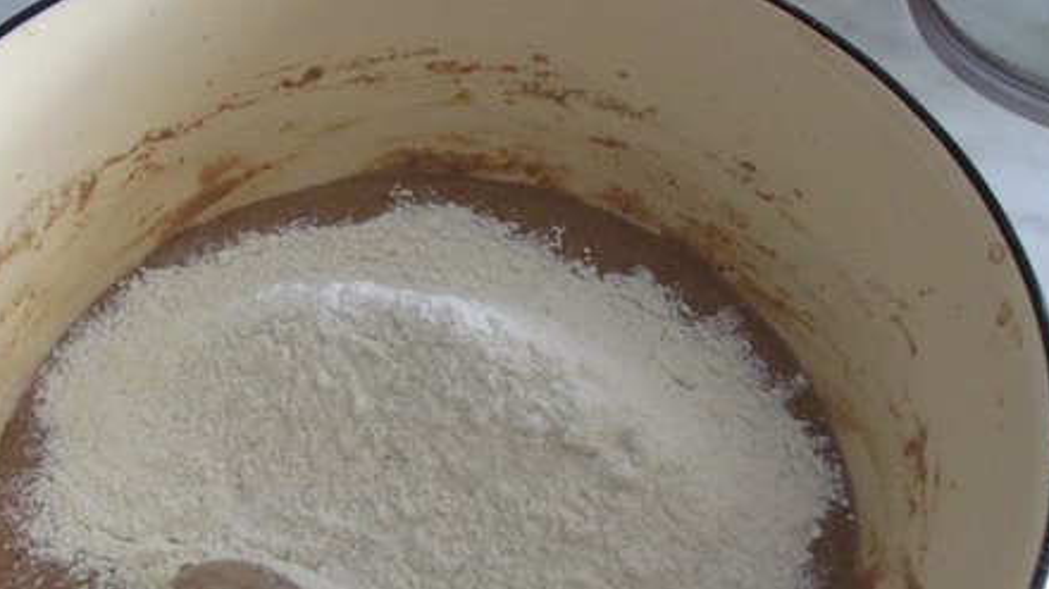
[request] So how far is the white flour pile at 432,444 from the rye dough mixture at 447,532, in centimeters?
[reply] Roughly 2.4cm
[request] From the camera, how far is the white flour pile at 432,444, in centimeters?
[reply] Roughly 55.2cm
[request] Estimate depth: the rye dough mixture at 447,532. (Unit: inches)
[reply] Roughly 21.4in
